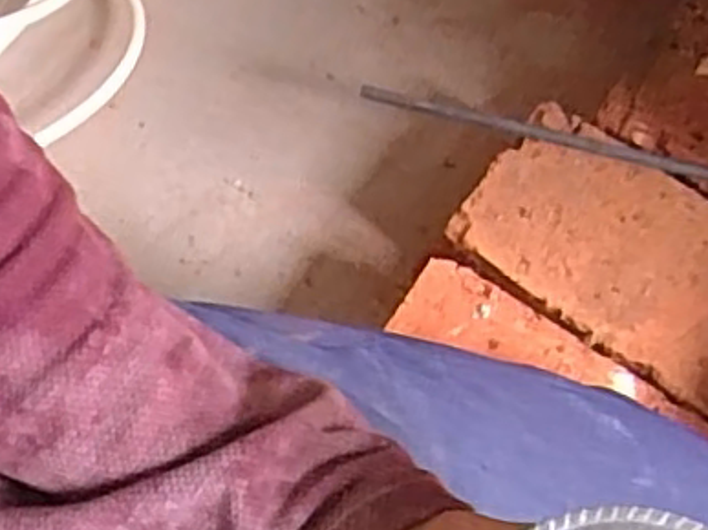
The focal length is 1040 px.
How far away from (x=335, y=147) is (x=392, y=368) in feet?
1.03

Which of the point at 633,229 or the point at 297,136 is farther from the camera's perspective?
the point at 297,136

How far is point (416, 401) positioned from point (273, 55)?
0.37 m

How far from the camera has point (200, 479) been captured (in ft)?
0.97

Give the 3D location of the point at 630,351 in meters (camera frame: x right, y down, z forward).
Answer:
(0.143, 0.045, 0.537)

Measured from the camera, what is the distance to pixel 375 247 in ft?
2.14

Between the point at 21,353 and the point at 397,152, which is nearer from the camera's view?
the point at 21,353

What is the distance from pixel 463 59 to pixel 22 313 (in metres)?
0.45

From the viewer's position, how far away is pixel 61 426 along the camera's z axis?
0.998 ft

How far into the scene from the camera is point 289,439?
0.31m

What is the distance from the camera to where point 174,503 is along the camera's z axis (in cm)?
29.7

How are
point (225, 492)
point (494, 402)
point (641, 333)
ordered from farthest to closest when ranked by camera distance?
point (641, 333), point (494, 402), point (225, 492)

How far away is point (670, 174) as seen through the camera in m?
0.56

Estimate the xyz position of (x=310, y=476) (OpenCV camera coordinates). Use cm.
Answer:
(-1.3, 6.2, 30.8)

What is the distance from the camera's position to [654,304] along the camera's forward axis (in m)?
0.54

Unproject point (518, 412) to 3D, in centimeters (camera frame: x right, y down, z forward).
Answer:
(6.1, 5.5, 38.7)

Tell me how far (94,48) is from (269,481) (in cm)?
44.8

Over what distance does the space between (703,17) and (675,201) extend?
11.8cm

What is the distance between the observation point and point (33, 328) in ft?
0.99

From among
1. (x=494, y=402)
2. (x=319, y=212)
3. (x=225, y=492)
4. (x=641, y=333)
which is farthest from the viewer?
(x=319, y=212)

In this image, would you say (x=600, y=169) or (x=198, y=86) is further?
(x=198, y=86)

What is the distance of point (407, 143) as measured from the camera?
0.67 m

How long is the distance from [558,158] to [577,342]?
0.10 meters
